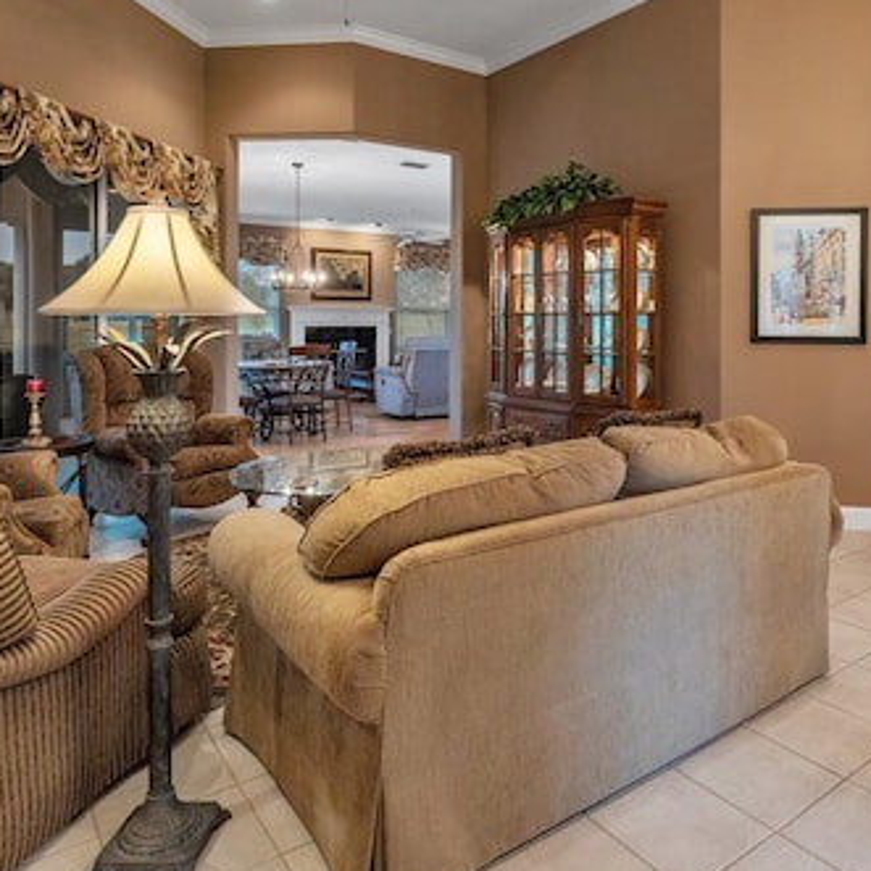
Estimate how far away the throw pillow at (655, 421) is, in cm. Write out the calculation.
Edge pixels: (593, 426), (703, 416)
Actual span ≈ 39.7 cm
Span in the image = √((703 - 593)² + (426 - 416)²) = 110 px
Focal length ≈ 730 px
Distance = focal length · actual span / span in the image = 730 · 39.7 / 110 = 263.5 cm
